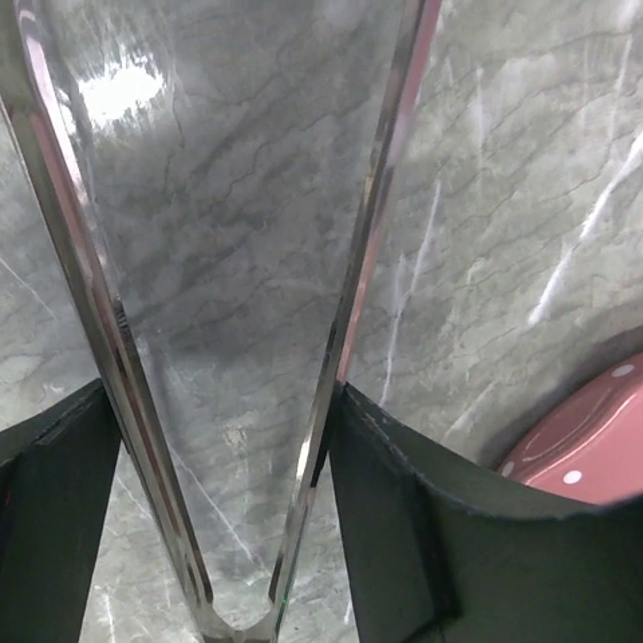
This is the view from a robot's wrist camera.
**How far are the gripper fingertips from the pink dotted plate seen at [600, 421]? (in inches)**
about 4.4 inches

